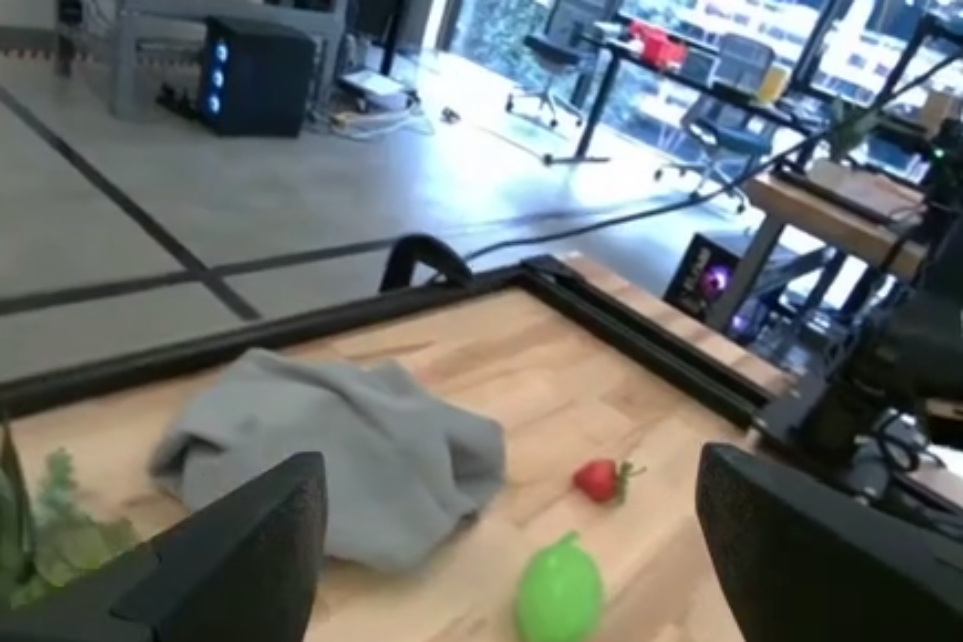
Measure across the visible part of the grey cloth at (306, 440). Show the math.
Real size ≈ 21.3 cm
Edges: (192, 402), (488, 502)
Size in the image = √((488 − 192)² + (502 − 402)²) = 312 px
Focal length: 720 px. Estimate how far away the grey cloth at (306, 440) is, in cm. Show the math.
Depth = focal length × real size ÷ size in the image = 720 × 21.3 ÷ 312 = 49.2 cm
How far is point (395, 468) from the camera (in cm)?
44.7
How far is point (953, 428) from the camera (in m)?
0.572
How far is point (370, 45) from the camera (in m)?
4.989
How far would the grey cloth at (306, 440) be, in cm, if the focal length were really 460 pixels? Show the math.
Depth = focal length × real size ÷ size in the image = 460 × 21.3 ÷ 312 = 31.4 cm
